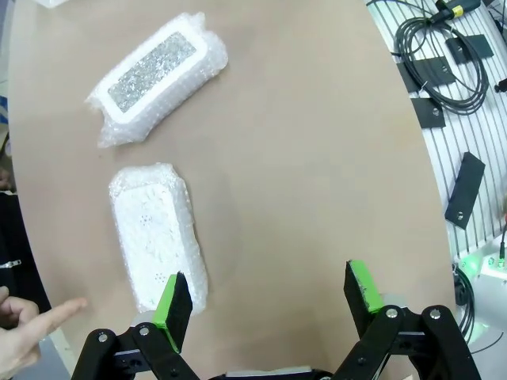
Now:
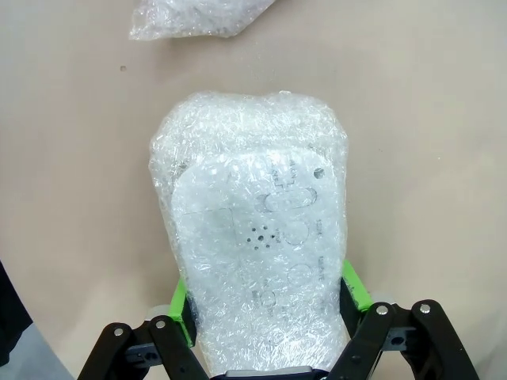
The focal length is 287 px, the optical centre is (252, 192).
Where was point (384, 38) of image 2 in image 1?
[216, 128]
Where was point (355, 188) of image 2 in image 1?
[205, 208]
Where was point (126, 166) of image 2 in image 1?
[102, 201]
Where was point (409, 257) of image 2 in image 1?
[249, 249]
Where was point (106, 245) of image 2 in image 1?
[92, 241]
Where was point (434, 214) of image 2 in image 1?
[261, 221]
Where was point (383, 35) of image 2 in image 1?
[215, 127]
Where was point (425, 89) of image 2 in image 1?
[243, 151]
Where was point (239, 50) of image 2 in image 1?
[147, 146]
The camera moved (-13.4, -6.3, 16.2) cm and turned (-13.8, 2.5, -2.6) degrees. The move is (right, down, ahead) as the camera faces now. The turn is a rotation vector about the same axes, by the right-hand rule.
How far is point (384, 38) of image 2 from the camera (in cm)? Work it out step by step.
Same point in image 1: (216, 128)
Lens distortion: too large to triangulate
Depth by eye ≈ 14.6 cm
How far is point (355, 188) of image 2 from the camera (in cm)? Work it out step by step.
Same point in image 1: (205, 208)
Lens distortion: small
Corrected for the turn = (205, 208) rotated by (13.8, -2.5, 2.6) degrees = (192, 136)
Disparity in x = 192 − 355 = -163 px
Pixels from centre = 192 − 252 = -60 px
Depth = (focal length × move right − pixels from centre × move ahead) / disparity = (287 × (-13.4) − (-60) × 16.2) / (-163) = (-3845.8 − (-972)) / (-163) = -2873.8 / (-163) = 17.6 cm
